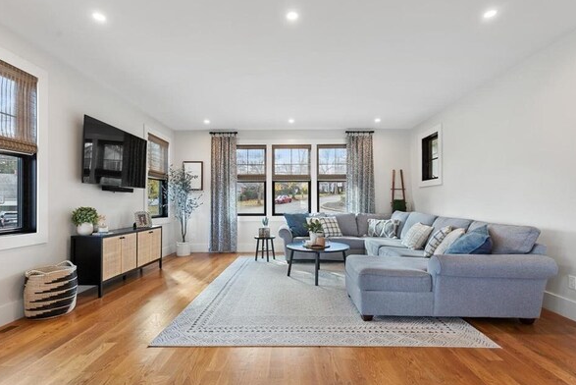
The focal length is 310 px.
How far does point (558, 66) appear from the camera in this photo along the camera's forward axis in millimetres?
3038

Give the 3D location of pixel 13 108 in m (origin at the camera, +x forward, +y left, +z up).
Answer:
(2.85, 2.53, 0.77)

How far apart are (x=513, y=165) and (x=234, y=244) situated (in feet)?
16.1

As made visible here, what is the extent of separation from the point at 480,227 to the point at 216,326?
9.28 ft

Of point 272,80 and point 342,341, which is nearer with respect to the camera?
point 342,341

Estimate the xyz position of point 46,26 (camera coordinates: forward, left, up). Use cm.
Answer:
(276, 215, 148)

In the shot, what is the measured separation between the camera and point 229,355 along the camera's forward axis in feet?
7.34

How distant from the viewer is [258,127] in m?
6.44

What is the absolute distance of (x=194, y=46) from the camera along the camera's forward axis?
10.2ft

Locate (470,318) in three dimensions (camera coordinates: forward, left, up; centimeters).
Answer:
(295, -175, -121)

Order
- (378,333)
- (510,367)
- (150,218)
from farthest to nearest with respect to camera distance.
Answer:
(150,218), (378,333), (510,367)

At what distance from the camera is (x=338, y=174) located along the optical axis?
22.0 feet

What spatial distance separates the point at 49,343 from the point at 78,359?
0.47m

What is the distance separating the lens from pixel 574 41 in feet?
9.43

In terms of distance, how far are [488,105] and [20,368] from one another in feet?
17.6

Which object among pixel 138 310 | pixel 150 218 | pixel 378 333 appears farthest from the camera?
pixel 150 218

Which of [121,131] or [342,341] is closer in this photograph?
[342,341]

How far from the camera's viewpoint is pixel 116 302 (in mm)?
3386

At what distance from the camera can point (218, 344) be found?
2392 mm

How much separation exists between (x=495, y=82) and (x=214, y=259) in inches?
202

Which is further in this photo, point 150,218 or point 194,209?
point 194,209

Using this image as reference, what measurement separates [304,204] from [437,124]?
3.00m

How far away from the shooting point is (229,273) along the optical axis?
15.2 ft
